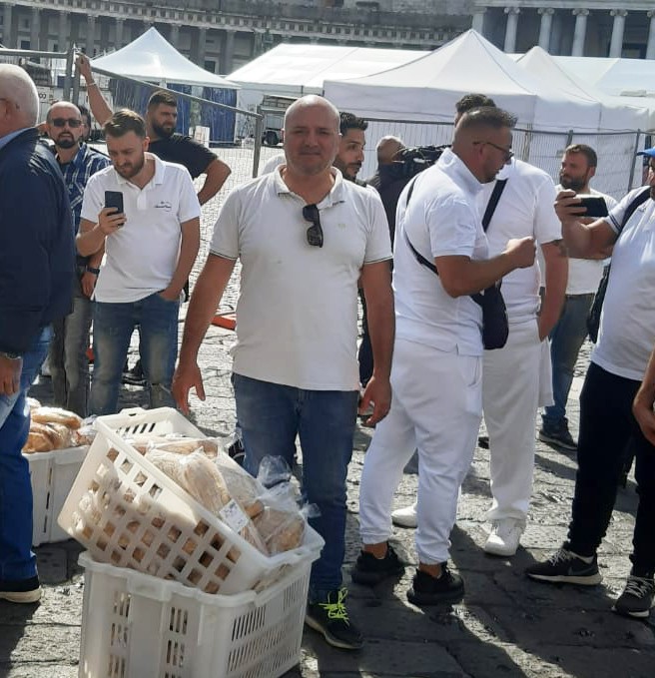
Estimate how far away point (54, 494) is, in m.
4.566
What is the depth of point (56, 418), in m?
4.777
